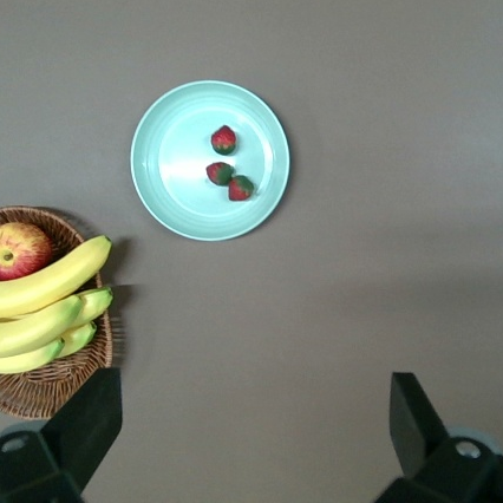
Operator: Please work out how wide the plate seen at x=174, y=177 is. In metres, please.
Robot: Somewhere near 0.200 m.
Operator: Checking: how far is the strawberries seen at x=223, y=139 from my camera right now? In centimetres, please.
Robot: Around 56.1 cm.
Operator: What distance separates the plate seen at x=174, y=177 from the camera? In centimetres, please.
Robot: 58.9 cm from the camera.
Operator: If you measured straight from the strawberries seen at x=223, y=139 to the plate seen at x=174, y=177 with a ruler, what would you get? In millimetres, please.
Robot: Around 85 mm.
